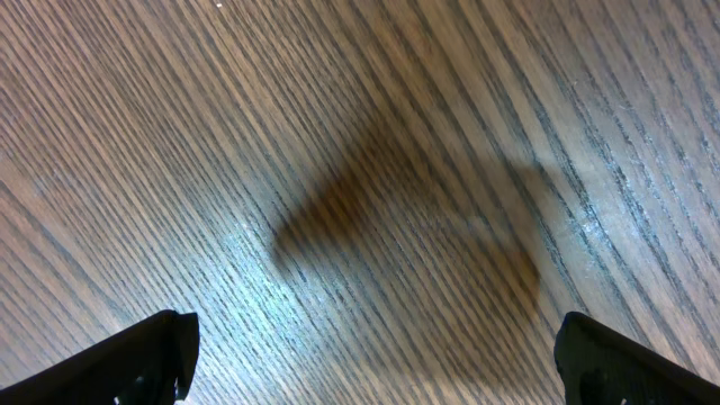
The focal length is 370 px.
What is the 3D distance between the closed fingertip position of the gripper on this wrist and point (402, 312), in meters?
0.03

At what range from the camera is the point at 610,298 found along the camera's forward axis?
10.8 cm

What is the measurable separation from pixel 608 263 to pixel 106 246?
16.7cm

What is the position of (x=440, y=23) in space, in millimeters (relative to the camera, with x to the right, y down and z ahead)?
(21, -49, 98)

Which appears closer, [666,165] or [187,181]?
[666,165]

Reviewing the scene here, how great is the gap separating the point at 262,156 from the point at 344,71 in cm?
3.6

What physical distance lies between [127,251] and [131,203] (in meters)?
0.02

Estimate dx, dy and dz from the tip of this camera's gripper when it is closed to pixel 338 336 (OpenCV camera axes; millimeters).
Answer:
(-7, 12, 30)

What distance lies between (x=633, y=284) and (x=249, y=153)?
4.80 inches

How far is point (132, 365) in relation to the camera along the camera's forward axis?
0.07 metres

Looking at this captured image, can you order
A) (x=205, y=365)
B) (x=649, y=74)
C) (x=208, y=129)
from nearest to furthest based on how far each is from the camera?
1. (x=649, y=74)
2. (x=208, y=129)
3. (x=205, y=365)

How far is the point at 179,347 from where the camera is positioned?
0.301ft

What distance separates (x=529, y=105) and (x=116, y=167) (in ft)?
0.43

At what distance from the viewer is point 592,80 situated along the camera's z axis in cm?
9.6

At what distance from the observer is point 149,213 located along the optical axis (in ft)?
0.41

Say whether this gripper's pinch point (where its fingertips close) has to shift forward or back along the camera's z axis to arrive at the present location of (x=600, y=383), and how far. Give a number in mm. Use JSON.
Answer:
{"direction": "back", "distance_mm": 18}

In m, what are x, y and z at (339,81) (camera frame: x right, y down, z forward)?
(-0.006, -0.035, 0.106)

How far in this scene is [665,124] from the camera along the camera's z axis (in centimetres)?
9.5

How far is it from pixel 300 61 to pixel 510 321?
10.2 centimetres

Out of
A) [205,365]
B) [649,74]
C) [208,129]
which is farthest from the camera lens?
[205,365]

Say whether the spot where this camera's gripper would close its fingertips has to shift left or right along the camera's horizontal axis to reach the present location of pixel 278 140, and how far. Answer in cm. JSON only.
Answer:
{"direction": "left", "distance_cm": 2.5}

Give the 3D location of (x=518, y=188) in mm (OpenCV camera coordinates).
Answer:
(45, -4, 105)

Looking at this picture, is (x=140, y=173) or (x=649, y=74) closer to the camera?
(x=649, y=74)

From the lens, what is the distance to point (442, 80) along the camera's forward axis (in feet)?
0.33

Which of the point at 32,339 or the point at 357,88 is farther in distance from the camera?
the point at 32,339

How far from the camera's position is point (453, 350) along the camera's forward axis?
0.12 metres

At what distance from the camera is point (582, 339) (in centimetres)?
8.3
